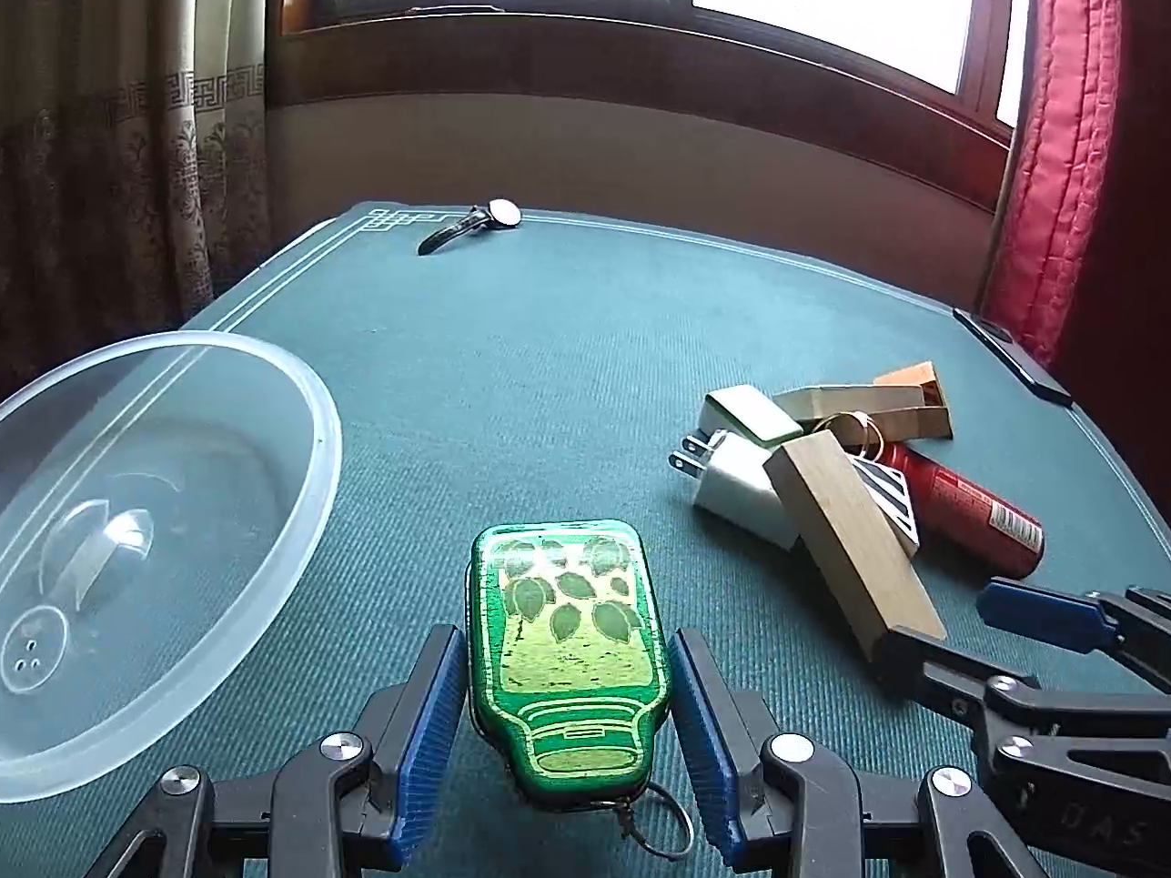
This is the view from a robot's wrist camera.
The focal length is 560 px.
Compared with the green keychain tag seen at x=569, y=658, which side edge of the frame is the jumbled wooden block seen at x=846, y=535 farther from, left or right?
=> left
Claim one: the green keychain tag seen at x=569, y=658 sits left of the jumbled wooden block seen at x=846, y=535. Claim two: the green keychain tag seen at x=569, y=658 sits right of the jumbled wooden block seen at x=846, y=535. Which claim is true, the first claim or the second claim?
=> the first claim
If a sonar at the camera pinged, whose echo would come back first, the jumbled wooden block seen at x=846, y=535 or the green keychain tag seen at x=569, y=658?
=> the green keychain tag
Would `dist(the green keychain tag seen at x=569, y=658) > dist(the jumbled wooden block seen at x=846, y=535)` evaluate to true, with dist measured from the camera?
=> no
